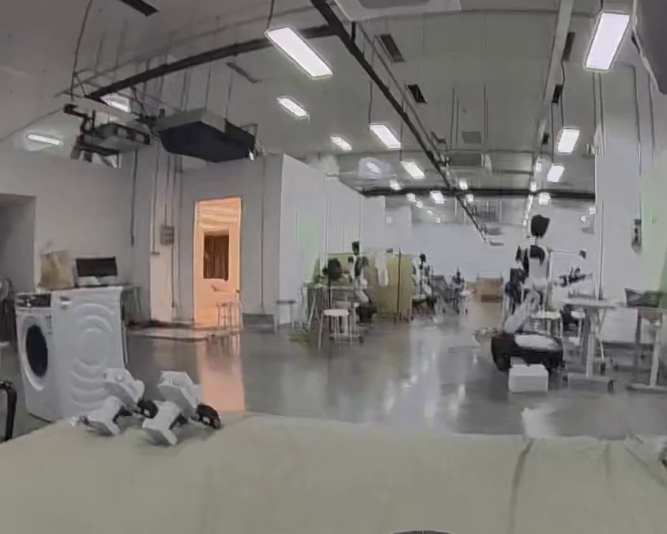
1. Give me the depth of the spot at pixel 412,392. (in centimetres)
Maybe 353.5 cm.
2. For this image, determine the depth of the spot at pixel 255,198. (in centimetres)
The depth is 800.9 cm.
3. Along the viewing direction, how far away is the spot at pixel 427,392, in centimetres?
351.4 cm from the camera.
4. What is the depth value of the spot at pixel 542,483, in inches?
About 30.4 in.
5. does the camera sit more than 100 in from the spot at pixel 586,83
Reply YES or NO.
YES
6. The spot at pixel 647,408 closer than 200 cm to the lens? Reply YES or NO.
NO
